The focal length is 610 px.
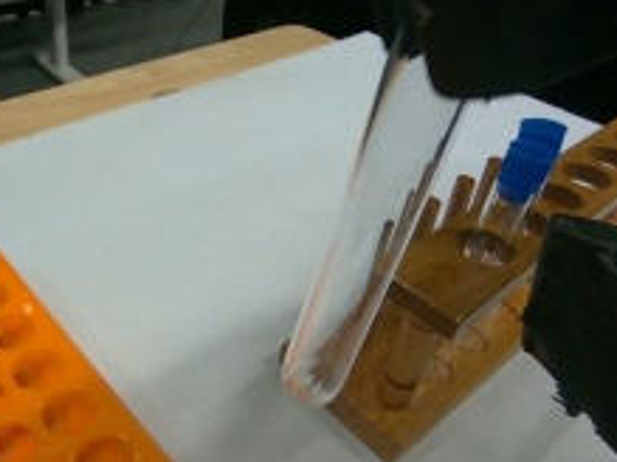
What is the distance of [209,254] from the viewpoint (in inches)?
13.67

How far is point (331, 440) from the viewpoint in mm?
268

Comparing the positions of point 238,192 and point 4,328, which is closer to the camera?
point 4,328

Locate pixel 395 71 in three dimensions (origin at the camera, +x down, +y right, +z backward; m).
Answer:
(-0.024, 0.013, -0.096)

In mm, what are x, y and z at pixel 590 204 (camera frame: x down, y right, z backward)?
(-12, 120, -290)

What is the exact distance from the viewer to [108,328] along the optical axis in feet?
0.954

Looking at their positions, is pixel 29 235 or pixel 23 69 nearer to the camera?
pixel 29 235

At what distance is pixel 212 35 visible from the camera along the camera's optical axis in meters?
2.265

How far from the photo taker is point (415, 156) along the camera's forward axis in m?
0.104

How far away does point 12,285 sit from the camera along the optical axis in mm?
237

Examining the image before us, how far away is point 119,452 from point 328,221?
22.7cm

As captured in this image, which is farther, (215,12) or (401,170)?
(215,12)

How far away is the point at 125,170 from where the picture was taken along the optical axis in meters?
0.400

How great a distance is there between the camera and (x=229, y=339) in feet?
0.988

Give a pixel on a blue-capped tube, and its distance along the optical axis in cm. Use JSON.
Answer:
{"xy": [525, 167], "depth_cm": 23.2}

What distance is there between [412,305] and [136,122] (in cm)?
30.2

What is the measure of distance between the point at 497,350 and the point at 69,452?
206mm

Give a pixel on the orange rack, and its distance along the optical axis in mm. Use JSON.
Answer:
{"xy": [38, 457], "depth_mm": 183}

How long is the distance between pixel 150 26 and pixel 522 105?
1.966 m
